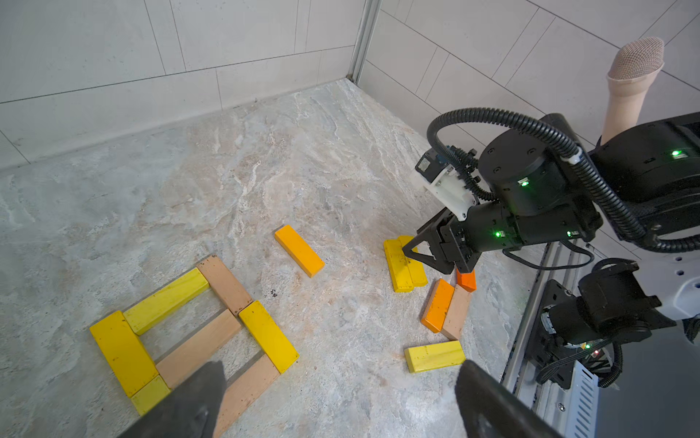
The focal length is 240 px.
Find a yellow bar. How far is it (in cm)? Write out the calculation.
Pixel: (129, 361)
Edge pixels: (104, 318), (144, 385)
Apparent size = √((144 − 104)² + (385 − 318)²) = 78 px
Real size ≈ 8.6 cm
Distance = focal length × real size / apparent size = 240 × 8.6 / 78 = 26.5 cm
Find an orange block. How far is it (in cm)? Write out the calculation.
Pixel: (443, 291)
Edge pixels: (429, 329), (446, 282)
Apparent size = √((446 − 429)² + (329 − 282)²) = 50 px
Real size ≈ 8.5 cm
Distance = focal length × real size / apparent size = 240 × 8.5 / 50 = 40.8 cm
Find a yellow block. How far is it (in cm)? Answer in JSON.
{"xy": [149, 312], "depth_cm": 29.0}
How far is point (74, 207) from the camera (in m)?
0.346
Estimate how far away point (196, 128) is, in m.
0.486
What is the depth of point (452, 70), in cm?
63.9
